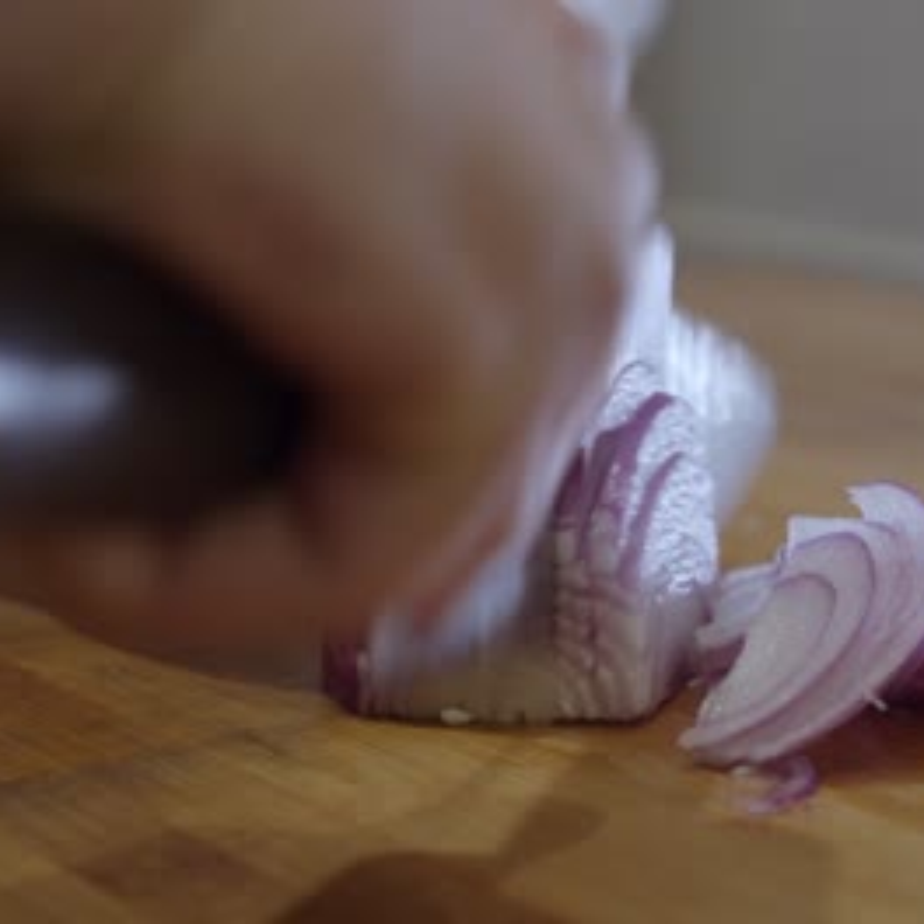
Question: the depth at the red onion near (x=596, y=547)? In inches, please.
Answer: 16.4 in

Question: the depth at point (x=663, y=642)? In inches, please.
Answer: 16.7 in

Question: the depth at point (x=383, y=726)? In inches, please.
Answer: 16.4 in

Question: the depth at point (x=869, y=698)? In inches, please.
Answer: 16.3 in

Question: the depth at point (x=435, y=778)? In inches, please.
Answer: 15.8 in

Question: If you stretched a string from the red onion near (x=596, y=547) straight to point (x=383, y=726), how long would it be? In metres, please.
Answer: 0.037 m

